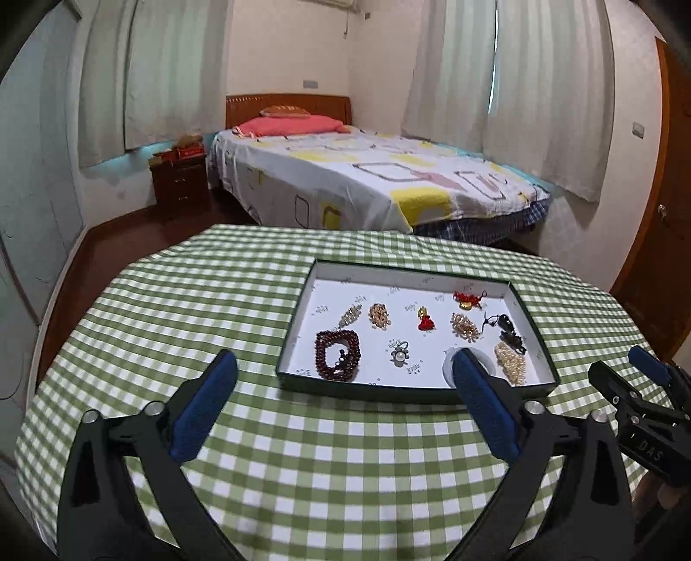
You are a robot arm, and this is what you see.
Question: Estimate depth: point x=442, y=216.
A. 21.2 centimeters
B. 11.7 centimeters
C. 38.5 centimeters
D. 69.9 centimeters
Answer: D.

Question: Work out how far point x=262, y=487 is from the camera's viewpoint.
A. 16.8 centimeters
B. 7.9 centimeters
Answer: A.

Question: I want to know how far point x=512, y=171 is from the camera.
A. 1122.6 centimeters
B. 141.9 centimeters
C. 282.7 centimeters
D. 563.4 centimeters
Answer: B.

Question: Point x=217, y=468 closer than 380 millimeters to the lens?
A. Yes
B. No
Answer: A.

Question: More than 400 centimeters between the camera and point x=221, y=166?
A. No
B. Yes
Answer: A.

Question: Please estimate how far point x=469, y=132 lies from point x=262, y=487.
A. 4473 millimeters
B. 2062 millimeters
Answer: B.

